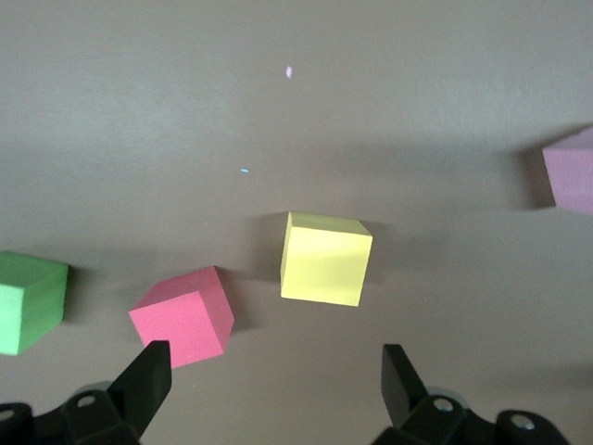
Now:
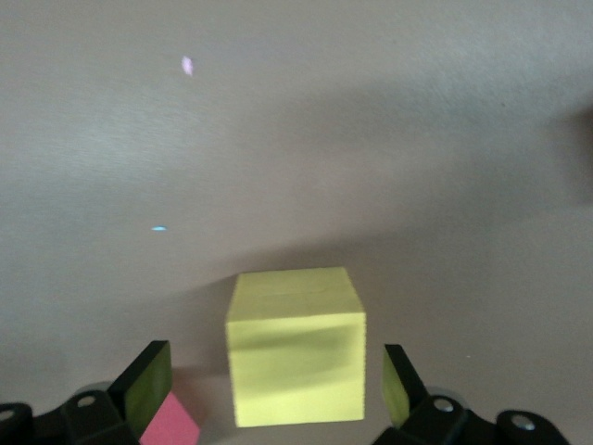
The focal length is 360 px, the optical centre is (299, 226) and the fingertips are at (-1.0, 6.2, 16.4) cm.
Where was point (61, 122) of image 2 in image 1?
[200, 90]
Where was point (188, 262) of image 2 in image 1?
[258, 197]
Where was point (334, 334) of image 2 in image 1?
[352, 246]
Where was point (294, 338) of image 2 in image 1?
[329, 243]
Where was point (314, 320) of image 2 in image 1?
[343, 235]
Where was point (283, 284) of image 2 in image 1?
[320, 219]
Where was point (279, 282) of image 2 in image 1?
[317, 218]
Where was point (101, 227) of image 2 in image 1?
[206, 163]
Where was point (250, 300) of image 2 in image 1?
[302, 220]
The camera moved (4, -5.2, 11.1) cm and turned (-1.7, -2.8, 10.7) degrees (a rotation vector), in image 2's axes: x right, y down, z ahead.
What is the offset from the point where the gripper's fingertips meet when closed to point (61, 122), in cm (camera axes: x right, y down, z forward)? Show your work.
Same point in image 1: (200, 90)
Lens distortion: small
Without the rotation = (200, 90) rotated by (1.7, 2.8, -10.7) degrees = (193, 99)
Parallax in x = 193 − 61 = 132 px
Pixels from centre = 193 − 299 = -106 px
Depth = (focal length × move right − pixels from centre × move ahead) / parallax = (360 × 4 − (-106) × 11.1) / 132 = (1440 − (-1176.6)) / 132 = 2616.6 / 132 = 19.8 cm
Right of the camera = (x − centre x) × depth / focal length = (61 − 299) × 19.8 / 360 = -13.1 cm
Down from the camera = (y − centre y) × depth / focal length = (122 − 226) × 19.8 / 360 = -5.7 cm
From the fingertips = (right, down, depth) − fingertips = (-13.1, -5.7, 19.8) − (-1.0, 6.2, 16.4) = (-12.1, -11.9, 3.4) cm
Between the fingers? no
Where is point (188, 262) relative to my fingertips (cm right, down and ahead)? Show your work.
Same point in image 1: (258, 197)
Lens distortion: small
Without the rotation = (258, 197) rotated by (1.7, 2.8, -10.7) degrees = (270, 193)
Parallax in x = 270 − 188 = 82 px
Pixels from centre = 270 − 299 = -29 px
Depth = (focal length × move right − pixels from centre × move ahead) / parallax = (360 × 4 − (-29) × 11.1) / 82 = (1440 − (-321.9)) / 82 = 1761.9 / 82 = 21.5 cm
Right of the camera = (x − centre x) × depth / focal length = (188 − 299) × 21.5 / 360 = -6.6 cm
Down from the camera = (y − centre y) × depth / focal length = (262 − 226) × 21.5 / 360 = 2.1 cm
From the fingertips = (right, down, depth) − fingertips = (-6.6, 2.1, 21.5) − (-1.0, 6.2, 16.4) = (-5.6, -4.1, 5.1) cm
Between the fingers? no
